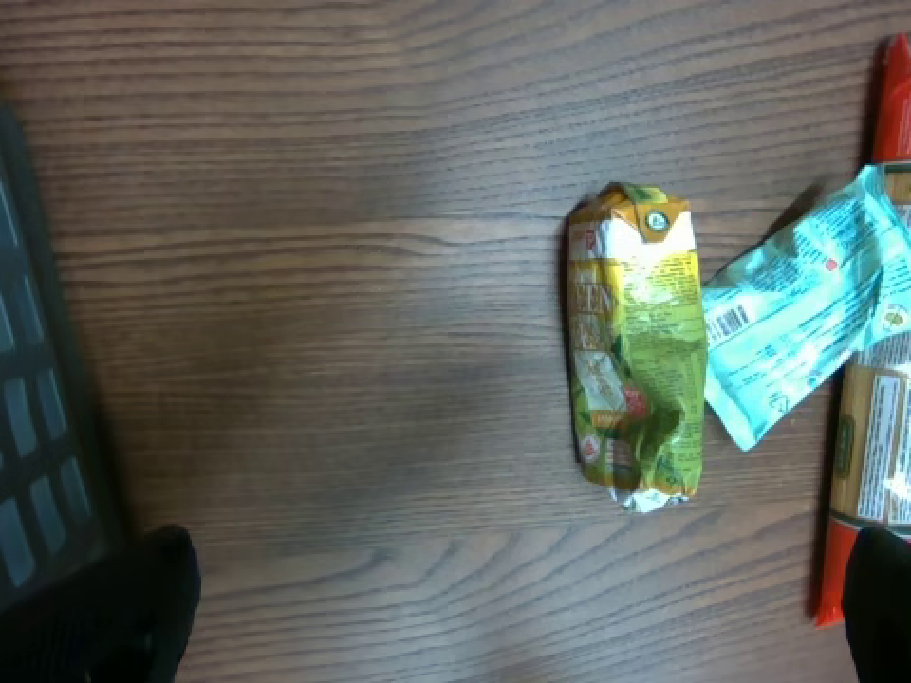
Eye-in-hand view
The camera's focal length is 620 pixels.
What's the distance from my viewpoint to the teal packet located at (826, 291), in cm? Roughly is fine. Approx. 30cm.
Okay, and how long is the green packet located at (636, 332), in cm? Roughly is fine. Approx. 14cm.
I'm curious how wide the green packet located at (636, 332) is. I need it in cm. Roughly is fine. Approx. 6cm.
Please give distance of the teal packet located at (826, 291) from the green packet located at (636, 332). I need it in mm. Approx. 108mm.
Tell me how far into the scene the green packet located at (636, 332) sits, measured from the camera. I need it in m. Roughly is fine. Approx. 0.26m.
